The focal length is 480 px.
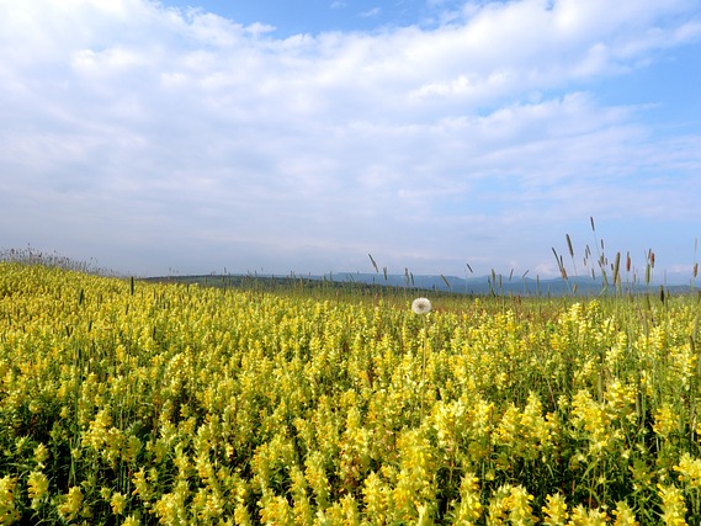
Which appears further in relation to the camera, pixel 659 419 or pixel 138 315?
pixel 138 315

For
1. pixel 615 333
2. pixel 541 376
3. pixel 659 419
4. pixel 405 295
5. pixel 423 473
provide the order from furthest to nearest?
pixel 405 295, pixel 615 333, pixel 541 376, pixel 659 419, pixel 423 473

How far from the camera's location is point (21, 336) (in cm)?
802

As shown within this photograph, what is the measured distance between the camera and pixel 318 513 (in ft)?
9.36

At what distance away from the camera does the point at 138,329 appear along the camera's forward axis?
8.63 metres

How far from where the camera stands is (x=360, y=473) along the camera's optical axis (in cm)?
380

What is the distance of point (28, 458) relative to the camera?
4.40 m

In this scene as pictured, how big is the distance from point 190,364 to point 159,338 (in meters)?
2.17

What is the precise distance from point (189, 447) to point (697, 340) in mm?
5968

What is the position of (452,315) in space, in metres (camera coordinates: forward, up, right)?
(10.00, -1.11, 2.13)

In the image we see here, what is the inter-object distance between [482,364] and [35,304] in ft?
38.9

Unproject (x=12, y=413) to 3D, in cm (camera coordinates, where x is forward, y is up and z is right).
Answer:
(496, -157, -352)

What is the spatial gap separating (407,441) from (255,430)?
2176 millimetres

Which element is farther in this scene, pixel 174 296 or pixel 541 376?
pixel 174 296

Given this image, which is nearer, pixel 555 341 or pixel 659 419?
pixel 659 419

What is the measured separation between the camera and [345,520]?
309cm

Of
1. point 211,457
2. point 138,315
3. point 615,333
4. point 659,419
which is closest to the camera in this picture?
point 659,419

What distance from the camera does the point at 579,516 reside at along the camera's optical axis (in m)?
2.44

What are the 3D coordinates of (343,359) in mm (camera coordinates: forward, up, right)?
(7432, -1496, -117)

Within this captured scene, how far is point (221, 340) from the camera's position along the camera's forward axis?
27.5 ft

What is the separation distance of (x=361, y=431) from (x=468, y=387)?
1.51 metres

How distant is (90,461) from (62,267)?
20194mm

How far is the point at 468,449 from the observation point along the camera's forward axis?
3179mm
